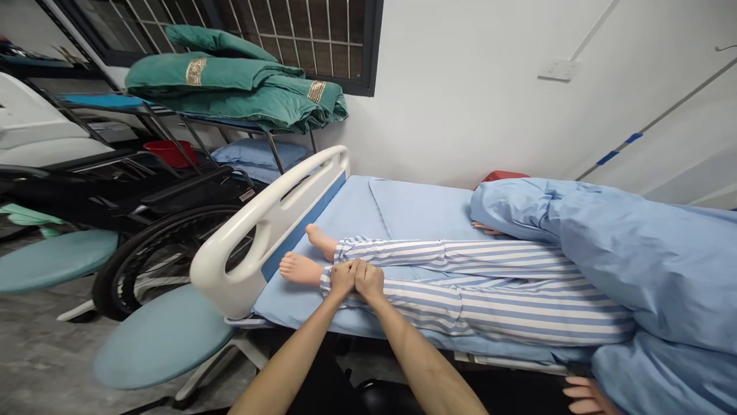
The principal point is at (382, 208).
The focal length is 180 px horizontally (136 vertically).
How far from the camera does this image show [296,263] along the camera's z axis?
0.420m

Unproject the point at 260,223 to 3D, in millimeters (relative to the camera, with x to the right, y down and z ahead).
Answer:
(-301, 50, 441)

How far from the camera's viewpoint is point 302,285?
1.602ft

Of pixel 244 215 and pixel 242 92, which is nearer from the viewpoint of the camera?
pixel 244 215

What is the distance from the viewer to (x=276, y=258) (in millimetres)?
504

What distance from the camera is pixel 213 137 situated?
5.143ft

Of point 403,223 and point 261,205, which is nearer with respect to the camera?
point 261,205

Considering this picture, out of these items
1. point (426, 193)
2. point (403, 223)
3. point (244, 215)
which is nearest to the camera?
point (244, 215)

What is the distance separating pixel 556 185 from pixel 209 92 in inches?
61.34

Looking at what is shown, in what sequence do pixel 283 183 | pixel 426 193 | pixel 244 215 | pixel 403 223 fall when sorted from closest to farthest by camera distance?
pixel 244 215, pixel 283 183, pixel 403 223, pixel 426 193

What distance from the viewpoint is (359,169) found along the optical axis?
167.1 cm

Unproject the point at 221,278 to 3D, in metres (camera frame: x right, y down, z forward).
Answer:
(-0.304, 0.173, 0.338)

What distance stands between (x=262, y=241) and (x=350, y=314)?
32.7 centimetres

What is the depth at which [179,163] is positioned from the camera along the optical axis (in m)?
1.406

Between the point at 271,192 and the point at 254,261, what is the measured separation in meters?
0.219

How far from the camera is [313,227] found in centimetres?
48.3

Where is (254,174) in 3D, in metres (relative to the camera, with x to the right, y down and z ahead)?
(-0.919, -0.324, 1.286)

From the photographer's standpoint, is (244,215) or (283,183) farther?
(283,183)

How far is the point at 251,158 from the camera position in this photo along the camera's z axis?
47.46 inches

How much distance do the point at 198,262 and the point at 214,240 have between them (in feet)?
0.166

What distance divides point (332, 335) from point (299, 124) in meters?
1.311

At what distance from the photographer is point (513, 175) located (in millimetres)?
1474

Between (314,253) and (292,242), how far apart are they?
83 mm
